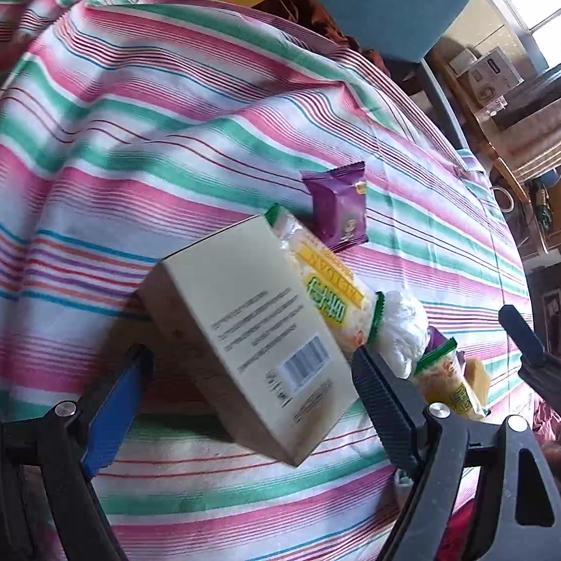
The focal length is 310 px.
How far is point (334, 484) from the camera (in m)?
0.160
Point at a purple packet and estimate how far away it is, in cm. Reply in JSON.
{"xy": [336, 190], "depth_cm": 18.7}
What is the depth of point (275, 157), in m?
0.217
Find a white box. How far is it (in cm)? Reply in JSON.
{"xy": [229, 305], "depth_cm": 11.0}
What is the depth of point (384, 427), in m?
0.081
